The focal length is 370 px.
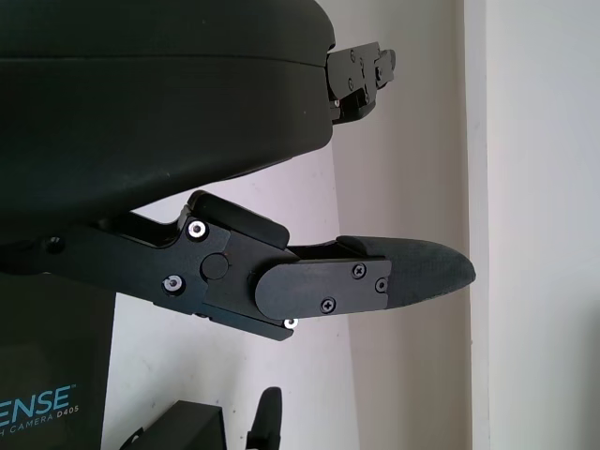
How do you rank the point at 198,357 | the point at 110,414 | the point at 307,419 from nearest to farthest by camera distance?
the point at 110,414, the point at 198,357, the point at 307,419

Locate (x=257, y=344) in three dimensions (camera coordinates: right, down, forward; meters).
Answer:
(-0.038, 0.112, 0.332)

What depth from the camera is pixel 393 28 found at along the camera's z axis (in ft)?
1.610

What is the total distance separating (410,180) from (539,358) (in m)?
0.316

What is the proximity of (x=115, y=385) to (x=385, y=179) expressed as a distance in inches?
17.73

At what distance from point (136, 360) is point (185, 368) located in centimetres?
4.7

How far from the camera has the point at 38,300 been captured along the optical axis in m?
0.103

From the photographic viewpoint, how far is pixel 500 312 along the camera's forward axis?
52.7 centimetres

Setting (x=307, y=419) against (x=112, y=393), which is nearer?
(x=112, y=393)

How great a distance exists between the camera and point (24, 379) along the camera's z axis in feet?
0.322

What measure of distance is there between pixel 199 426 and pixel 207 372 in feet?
0.237

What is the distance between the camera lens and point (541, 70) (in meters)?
0.447

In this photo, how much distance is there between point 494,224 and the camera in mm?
504

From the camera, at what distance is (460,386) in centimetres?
56.9

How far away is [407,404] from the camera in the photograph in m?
0.618

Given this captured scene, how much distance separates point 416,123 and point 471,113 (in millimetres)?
70

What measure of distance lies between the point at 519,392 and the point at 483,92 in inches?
17.25

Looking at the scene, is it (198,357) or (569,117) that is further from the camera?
(569,117)

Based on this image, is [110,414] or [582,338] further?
[582,338]

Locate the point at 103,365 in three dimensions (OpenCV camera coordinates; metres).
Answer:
(-0.066, 0.048, 0.122)

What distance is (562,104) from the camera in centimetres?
44.7

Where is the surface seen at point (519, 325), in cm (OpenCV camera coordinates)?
(31.5, 15.0, 52.2)

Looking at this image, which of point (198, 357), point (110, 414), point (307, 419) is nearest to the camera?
point (110, 414)
